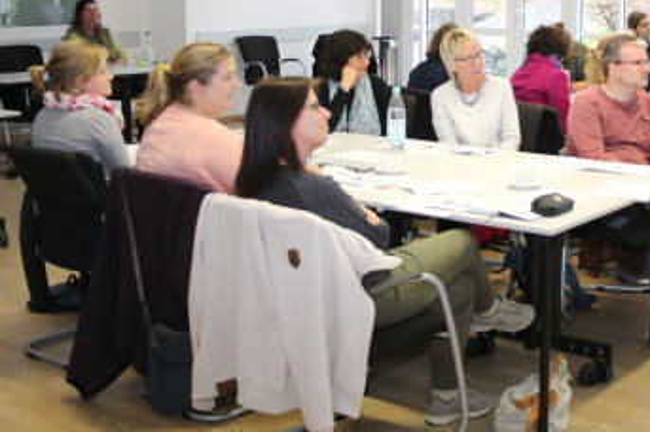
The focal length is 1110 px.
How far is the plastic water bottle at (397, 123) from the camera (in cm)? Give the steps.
Edges: (396, 86), (396, 152)
Real size ≈ 30.2 cm
Apparent size = 152 - 86 = 66 px
Distance from the camera = focal length × real size / apparent size = 1110 × 30.2 / 66 = 507.9 cm
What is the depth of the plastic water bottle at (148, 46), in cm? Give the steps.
Edges: (146, 30), (148, 65)
Real size ≈ 29.4 cm
Apparent size = √((148 - 146)² + (65 - 30)²) = 35 px
Distance from the camera = focal length × real size / apparent size = 1110 × 29.4 / 35 = 932.4 cm
